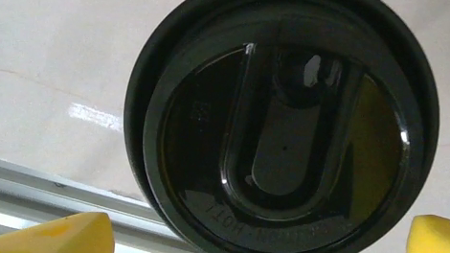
In this image, the ribbed metal rail located at (47, 184) sits on the gripper's left.
Looking down the gripper's axis, the fingertips are behind the ribbed metal rail located at (47, 184) by 0.113 metres.
